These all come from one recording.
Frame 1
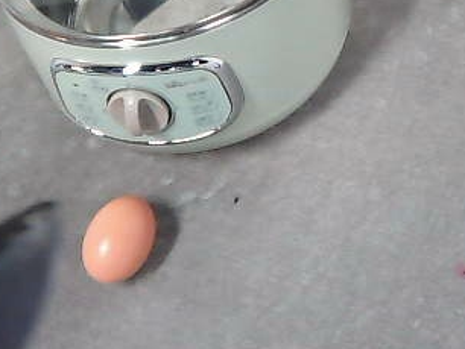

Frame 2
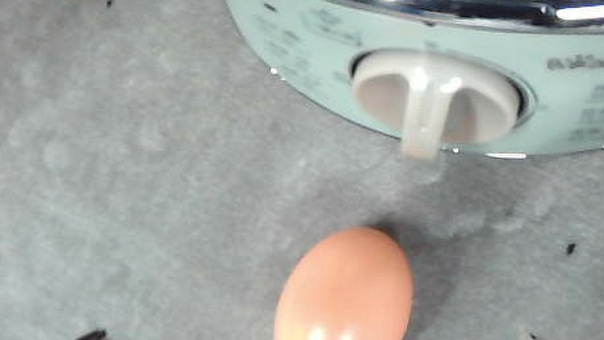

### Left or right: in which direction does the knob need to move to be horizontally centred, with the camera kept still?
left

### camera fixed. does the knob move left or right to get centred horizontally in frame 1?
right

